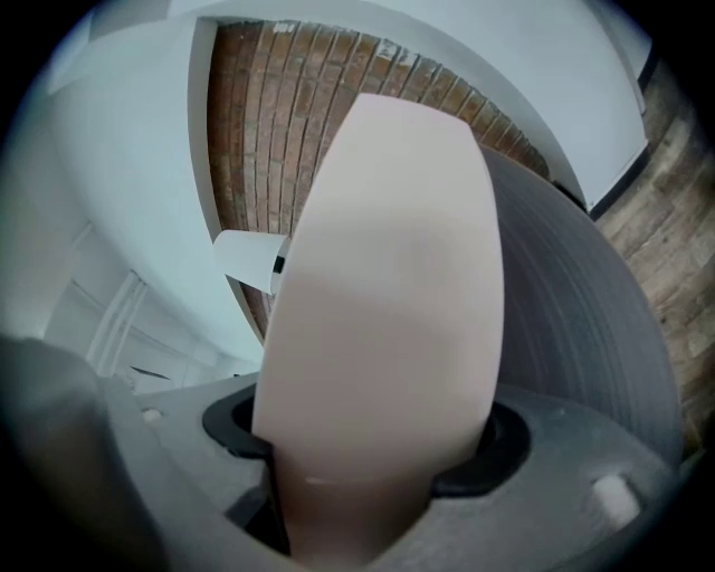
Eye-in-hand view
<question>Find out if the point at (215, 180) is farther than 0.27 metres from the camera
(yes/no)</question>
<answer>yes</answer>
